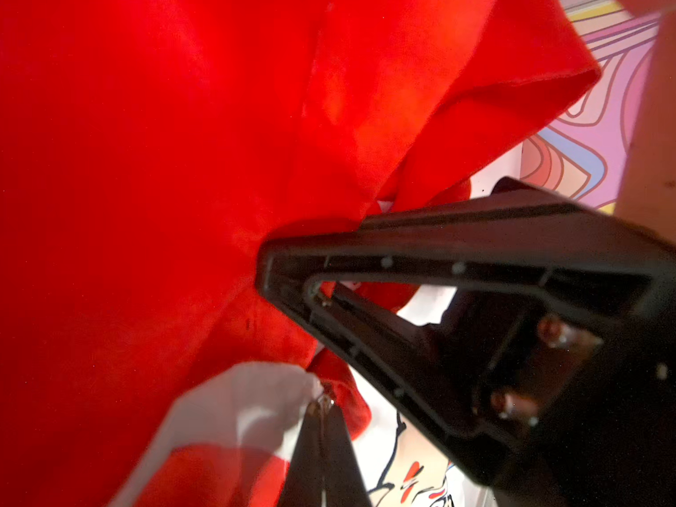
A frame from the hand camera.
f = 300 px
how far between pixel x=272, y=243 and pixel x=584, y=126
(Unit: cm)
62.9 centimeters

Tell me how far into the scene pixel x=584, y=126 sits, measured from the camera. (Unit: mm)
512 millimeters

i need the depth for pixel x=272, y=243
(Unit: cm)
7.8 centimeters

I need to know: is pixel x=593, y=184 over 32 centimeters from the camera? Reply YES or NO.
YES

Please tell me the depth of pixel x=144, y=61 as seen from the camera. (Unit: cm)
4.9 centimeters

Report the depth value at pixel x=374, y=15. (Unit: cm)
6.1 centimeters

